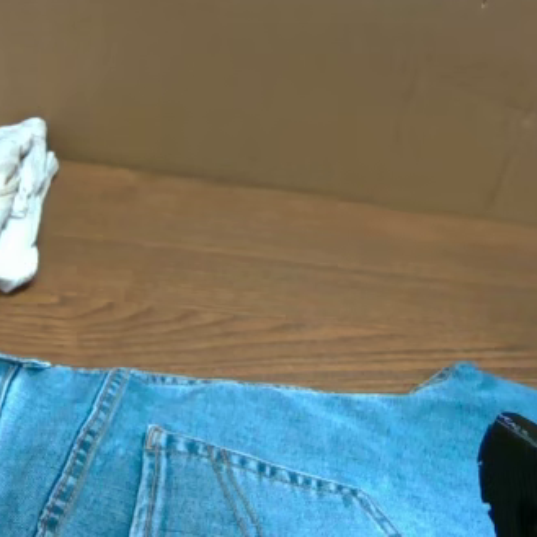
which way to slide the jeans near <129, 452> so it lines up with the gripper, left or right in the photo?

right

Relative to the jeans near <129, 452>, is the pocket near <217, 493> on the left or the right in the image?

right

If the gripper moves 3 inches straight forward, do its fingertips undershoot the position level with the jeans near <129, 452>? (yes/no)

Yes

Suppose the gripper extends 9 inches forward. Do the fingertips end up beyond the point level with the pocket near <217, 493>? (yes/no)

Yes

